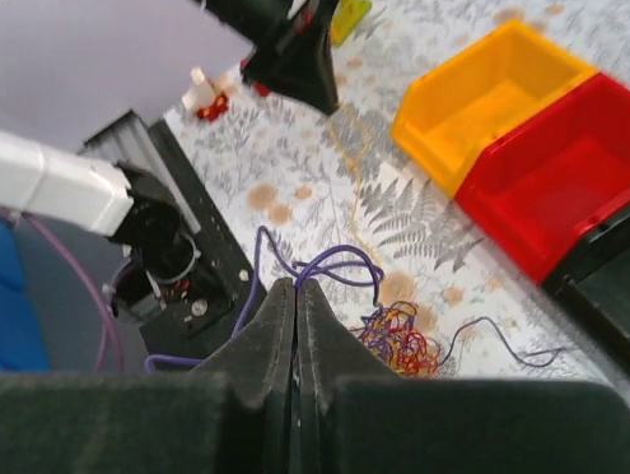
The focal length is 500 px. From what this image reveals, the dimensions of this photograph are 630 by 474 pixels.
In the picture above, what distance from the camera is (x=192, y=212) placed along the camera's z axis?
25.92 inches

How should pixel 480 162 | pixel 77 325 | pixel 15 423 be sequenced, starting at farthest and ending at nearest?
pixel 77 325 → pixel 480 162 → pixel 15 423

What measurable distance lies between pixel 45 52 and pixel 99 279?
320mm

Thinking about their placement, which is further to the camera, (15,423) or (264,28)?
(264,28)

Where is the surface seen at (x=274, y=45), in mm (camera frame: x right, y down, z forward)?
(-34, -159, 410)

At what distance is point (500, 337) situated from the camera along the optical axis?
467 mm

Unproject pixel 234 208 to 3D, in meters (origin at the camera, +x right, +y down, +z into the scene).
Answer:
(-0.103, -0.037, 0.636)

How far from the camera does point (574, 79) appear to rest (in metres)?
0.485

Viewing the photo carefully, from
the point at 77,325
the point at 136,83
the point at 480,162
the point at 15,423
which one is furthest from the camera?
the point at 136,83

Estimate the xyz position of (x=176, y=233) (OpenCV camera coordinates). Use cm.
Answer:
(-15.1, -0.4, 54.2)

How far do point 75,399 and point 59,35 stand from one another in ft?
2.501

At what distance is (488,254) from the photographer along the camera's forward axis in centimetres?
50.8

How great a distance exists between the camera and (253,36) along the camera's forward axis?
0.411 metres

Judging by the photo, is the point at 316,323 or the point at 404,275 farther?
the point at 404,275

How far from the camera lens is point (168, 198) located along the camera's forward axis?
525 mm

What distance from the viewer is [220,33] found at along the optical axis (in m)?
0.776

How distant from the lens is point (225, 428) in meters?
0.039

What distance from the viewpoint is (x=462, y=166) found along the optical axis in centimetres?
50.2

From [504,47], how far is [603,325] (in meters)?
0.321

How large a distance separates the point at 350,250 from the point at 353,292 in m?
0.048

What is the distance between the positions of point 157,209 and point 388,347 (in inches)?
10.58

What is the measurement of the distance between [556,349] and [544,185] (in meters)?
0.173

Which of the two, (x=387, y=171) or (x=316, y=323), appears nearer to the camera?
(x=316, y=323)
